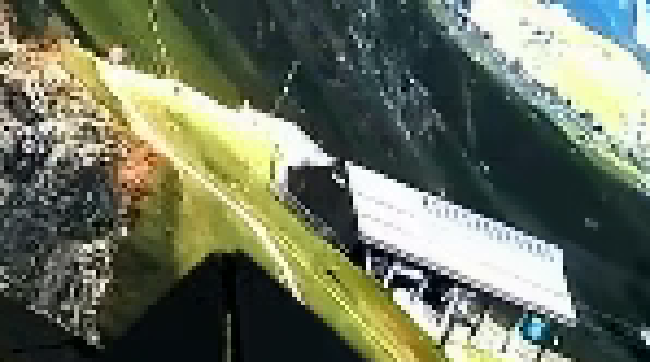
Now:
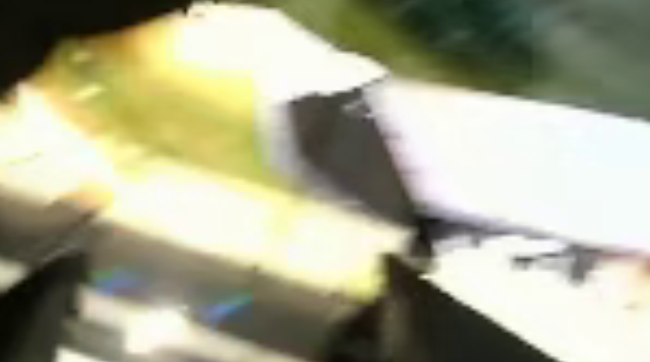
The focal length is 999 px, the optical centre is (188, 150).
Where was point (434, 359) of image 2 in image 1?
on the gripper
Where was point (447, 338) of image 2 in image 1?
on the gripper
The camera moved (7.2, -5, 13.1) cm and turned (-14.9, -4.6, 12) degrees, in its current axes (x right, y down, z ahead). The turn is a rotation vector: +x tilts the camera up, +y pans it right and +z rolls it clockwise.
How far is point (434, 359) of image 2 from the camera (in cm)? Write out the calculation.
Same point in image 1: it moves with the camera, so can't triangulate
Estimated depth ≈ 13.2 cm
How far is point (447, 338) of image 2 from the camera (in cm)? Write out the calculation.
Same point in image 1: it moves with the camera, so can't triangulate
Estimated depth ≈ 13.0 cm
